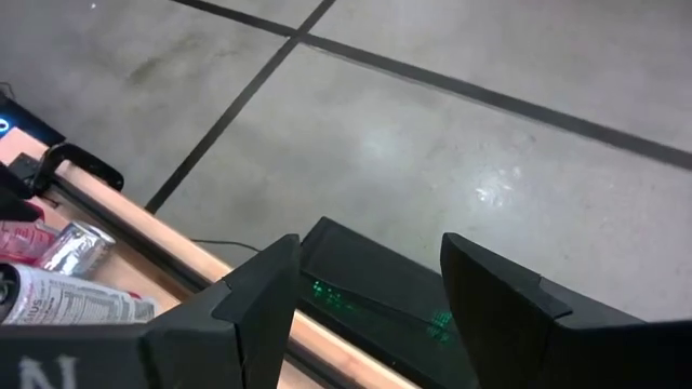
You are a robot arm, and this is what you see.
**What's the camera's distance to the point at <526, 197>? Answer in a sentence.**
It's about 1.24 metres away.

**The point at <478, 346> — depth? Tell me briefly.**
Approximately 0.08 metres.

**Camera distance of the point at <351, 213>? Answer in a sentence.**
The point at <351, 213> sits about 1.34 metres away.

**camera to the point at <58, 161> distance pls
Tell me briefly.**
0.54 metres or so.

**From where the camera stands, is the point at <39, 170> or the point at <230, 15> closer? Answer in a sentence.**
Pretty sure it's the point at <39, 170>.

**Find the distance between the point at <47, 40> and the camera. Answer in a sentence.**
I'd estimate 2.31 metres.

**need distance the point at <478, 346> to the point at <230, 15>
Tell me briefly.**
roughly 2.34 metres

